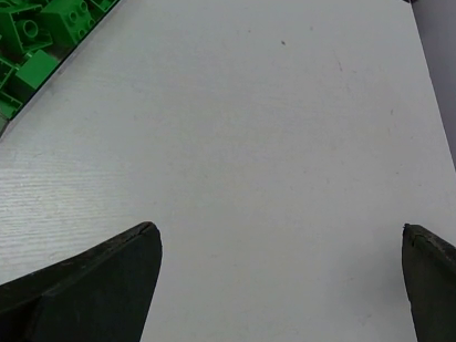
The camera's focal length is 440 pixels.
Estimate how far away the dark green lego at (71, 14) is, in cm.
37.2
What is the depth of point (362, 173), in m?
0.628
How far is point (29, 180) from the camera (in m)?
0.343
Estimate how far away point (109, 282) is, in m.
0.109
